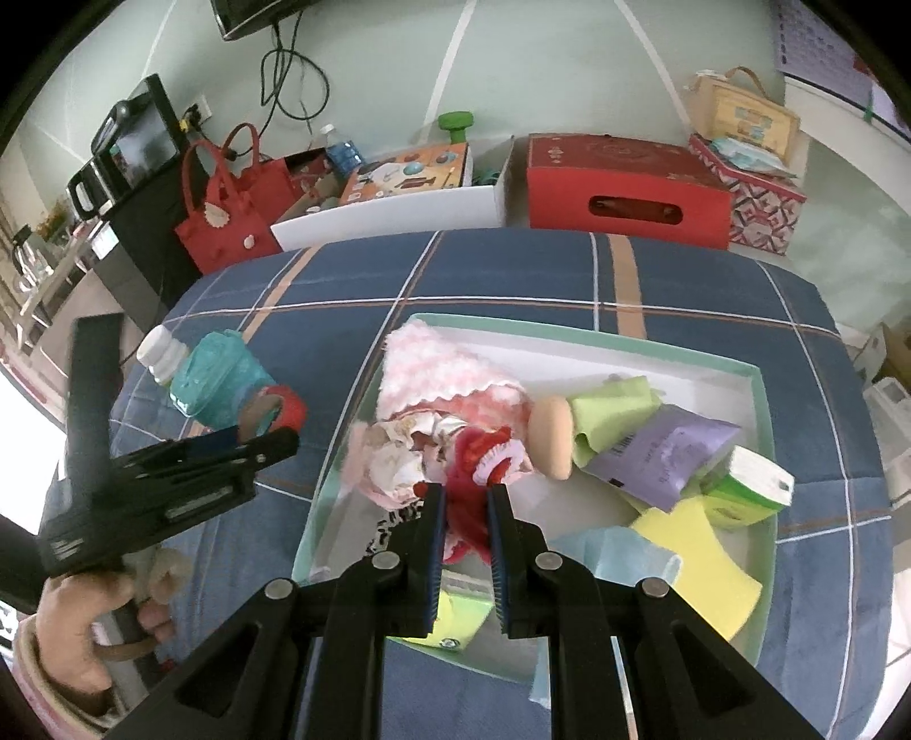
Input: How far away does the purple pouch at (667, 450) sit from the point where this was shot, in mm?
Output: About 166 mm
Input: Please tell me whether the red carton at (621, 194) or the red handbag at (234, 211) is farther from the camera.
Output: The red handbag
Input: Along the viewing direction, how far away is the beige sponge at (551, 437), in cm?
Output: About 18.6 cm
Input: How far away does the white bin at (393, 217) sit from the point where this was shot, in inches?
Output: About 18.3 in
